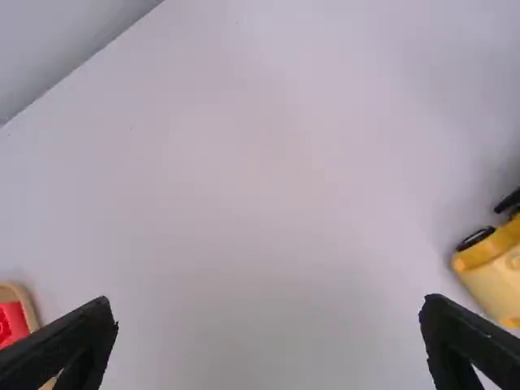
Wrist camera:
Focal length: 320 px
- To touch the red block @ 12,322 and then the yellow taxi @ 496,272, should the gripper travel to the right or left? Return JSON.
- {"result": "right"}
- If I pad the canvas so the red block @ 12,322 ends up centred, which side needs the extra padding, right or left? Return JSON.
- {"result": "left"}
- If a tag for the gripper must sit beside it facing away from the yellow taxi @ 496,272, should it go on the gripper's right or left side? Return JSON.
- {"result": "left"}
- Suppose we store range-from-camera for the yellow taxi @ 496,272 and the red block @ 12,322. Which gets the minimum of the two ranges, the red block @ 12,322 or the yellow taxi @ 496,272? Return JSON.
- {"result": "the yellow taxi"}
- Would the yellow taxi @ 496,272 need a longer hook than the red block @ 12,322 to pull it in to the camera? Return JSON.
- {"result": "no"}
